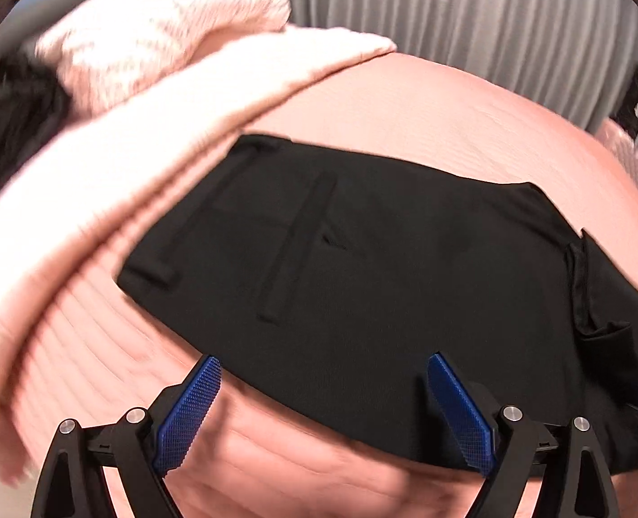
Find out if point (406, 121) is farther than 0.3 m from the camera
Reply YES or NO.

YES

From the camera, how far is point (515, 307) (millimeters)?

170

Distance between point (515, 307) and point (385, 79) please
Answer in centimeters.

57.8

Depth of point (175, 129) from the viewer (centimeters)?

25.4

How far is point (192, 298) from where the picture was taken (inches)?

6.0

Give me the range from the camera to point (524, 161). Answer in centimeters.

34.6

